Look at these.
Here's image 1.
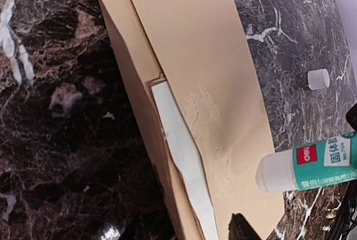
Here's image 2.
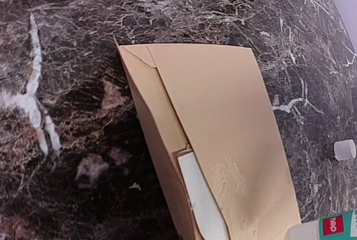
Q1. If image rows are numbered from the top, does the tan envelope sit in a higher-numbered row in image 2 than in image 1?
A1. yes

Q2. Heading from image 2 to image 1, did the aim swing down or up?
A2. down

